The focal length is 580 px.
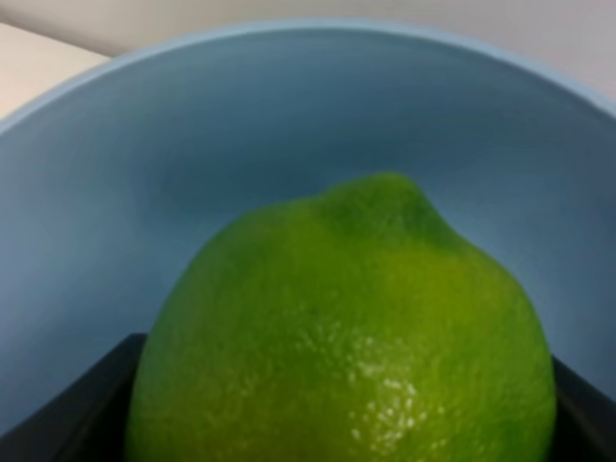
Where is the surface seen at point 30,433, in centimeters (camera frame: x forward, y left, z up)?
(8.2, 3.9, -2.8)

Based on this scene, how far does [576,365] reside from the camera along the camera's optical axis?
13.9 centimetres

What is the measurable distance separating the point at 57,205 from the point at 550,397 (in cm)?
12.7

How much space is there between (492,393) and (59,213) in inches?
4.84

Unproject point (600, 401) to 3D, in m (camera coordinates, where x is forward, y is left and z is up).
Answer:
(0.092, -0.046, -0.026)

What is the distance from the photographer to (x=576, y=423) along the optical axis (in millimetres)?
93

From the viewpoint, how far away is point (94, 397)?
0.095 m

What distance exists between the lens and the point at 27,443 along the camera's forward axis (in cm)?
8.0

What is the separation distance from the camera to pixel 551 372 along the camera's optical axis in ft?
0.323

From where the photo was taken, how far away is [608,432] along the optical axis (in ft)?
0.280

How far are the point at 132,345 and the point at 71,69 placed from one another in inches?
7.63

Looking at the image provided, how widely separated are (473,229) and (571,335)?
0.118 feet

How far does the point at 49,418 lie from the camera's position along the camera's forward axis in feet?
0.283

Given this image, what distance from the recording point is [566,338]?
0.464 feet

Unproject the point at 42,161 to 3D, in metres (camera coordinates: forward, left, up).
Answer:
(0.149, 0.067, 0.019)

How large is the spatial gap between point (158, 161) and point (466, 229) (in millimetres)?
88

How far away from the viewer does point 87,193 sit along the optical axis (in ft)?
0.525
